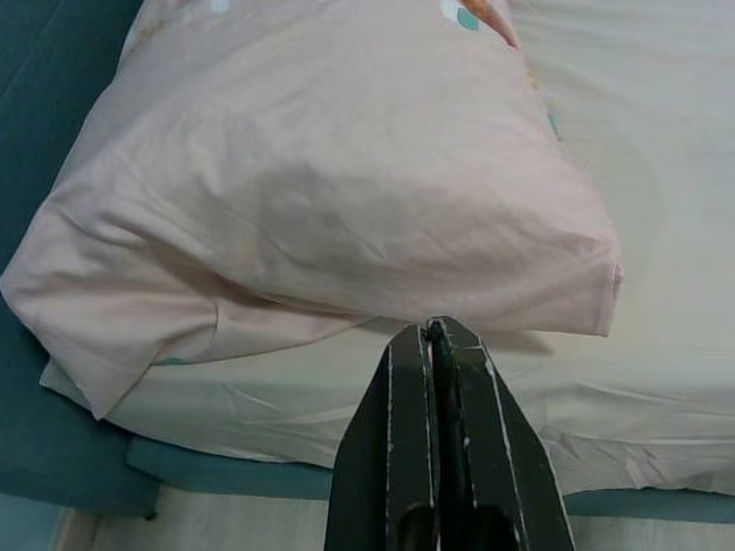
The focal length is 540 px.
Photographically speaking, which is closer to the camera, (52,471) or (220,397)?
(220,397)

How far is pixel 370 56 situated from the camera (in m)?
0.366

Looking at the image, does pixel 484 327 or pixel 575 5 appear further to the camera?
pixel 575 5

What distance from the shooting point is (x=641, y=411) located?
375mm

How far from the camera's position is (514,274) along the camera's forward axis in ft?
1.054

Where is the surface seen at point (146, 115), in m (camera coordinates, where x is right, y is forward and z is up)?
(-0.142, 0.343, 0.102)

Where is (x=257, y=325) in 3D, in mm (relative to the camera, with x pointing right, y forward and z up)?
(-83, 399, -37)

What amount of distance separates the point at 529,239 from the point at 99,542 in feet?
2.483

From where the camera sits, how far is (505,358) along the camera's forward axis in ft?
1.245

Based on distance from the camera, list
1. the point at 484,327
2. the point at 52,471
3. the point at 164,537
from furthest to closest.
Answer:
the point at 164,537 > the point at 52,471 > the point at 484,327

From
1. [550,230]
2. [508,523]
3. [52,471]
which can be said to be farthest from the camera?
[52,471]

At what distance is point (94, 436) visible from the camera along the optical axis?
54.0 centimetres

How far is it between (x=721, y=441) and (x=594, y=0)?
0.473 meters

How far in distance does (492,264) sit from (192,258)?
0.623 ft

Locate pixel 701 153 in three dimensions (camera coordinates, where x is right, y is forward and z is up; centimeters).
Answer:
(29.0, 45.1, 10.6)

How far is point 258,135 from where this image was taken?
1.060 feet

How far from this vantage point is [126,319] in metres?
0.380

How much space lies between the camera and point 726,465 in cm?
41.6

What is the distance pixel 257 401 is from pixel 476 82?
28.8 centimetres

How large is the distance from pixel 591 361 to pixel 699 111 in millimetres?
279

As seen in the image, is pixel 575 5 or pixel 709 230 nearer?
pixel 709 230

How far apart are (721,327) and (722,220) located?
3.85 inches

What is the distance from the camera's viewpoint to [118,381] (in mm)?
402
